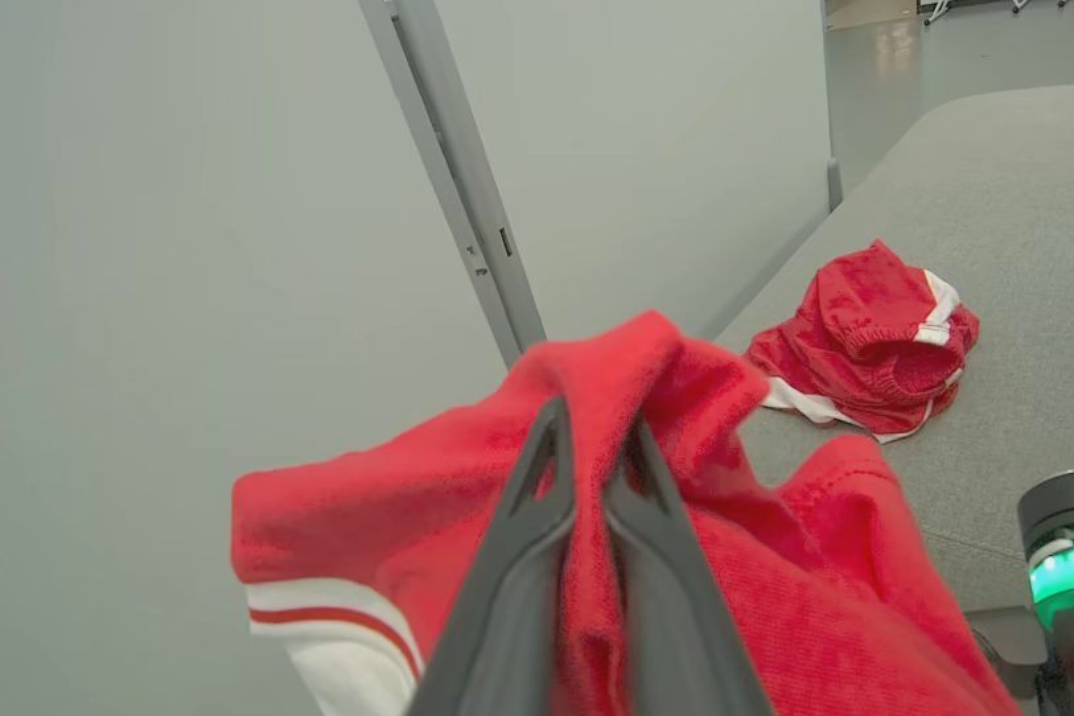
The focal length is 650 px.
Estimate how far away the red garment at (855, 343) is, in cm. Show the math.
Physical size ~ 13.9 cm
Edges: (805, 295), (930, 415)
Size in pixels = sqrt((930 - 805)**2 + (415 - 295)**2) = 173 px
Distance = focal length * physical size / size in pixels = 650 * 13.9 / 173 = 52.2 cm
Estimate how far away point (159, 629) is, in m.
0.548
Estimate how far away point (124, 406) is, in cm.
50.4
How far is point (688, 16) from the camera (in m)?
0.964
